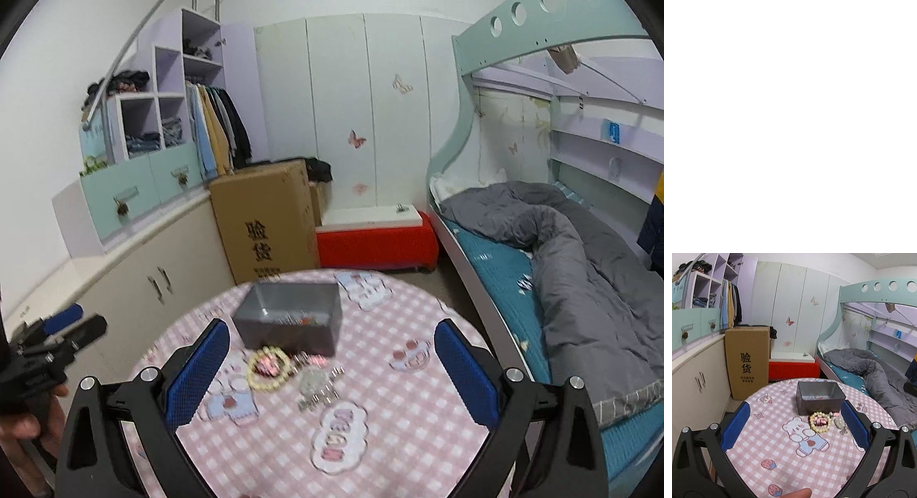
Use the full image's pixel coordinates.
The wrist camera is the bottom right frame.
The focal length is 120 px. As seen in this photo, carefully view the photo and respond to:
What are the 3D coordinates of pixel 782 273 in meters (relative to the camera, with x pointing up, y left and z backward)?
(1.490, 0.185, -1.214)

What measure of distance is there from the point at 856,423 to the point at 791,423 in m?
0.26

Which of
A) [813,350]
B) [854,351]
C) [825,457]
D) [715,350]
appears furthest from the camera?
[813,350]

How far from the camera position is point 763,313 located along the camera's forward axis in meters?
1.49

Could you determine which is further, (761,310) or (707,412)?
(761,310)

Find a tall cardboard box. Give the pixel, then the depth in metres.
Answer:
[747, 360], 1.088 metres

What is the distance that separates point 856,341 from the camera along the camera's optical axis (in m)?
1.97

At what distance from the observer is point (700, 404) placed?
22.91 inches

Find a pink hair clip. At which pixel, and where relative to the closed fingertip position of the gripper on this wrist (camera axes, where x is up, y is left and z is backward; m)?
(834, 414), offset (-0.100, -0.128, -0.214)

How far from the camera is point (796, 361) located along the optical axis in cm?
163.5

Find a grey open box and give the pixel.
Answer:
[820,397]

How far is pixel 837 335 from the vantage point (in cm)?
185.6

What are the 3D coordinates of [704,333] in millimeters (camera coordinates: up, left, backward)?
(339, 754, -712)

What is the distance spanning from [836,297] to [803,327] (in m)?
0.80

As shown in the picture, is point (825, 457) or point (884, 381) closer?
point (825, 457)

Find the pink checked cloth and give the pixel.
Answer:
(776,451)

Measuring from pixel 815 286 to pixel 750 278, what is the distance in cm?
99.0

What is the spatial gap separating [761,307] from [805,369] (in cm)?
112.4

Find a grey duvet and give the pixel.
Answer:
[879, 374]

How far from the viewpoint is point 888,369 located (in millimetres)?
1158

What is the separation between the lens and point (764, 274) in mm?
1172

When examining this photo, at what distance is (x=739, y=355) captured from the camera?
1.04 metres

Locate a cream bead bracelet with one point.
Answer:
(820,422)
